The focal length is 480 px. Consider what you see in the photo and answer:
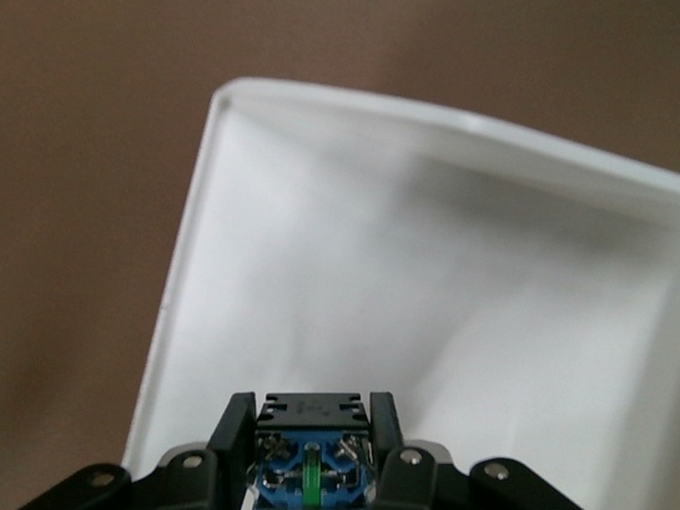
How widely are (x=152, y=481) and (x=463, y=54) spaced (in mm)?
373

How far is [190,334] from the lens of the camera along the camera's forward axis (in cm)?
17.3

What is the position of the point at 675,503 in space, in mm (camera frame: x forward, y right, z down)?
(232, 161, 119)

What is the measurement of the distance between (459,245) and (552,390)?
72 millimetres

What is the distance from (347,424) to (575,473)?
118mm

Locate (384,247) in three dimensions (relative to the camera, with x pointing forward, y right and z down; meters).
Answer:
(0.188, 0.017, -0.003)

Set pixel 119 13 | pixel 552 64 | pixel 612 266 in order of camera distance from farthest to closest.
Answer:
pixel 552 64 → pixel 119 13 → pixel 612 266

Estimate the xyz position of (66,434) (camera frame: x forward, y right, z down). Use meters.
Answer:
(0.391, -0.220, 0.145)

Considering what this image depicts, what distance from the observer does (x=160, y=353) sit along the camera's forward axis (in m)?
0.17

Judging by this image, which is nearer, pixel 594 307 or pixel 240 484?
pixel 240 484

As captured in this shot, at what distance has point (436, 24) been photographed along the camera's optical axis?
0.38 metres

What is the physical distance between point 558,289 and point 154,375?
0.16m

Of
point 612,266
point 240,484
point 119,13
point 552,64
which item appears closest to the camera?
point 240,484

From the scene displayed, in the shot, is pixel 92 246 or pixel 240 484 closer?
pixel 240 484

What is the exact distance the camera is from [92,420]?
39.2cm

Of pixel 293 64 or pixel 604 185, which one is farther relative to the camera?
pixel 293 64

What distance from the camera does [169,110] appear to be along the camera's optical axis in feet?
1.21

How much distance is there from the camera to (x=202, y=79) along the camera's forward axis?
1.208ft

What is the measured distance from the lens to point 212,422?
17.9 cm

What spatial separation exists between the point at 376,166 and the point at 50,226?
12.01 inches

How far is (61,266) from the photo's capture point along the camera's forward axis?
0.38 meters

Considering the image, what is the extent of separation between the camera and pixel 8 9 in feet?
1.15

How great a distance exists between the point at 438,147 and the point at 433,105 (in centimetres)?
24.4
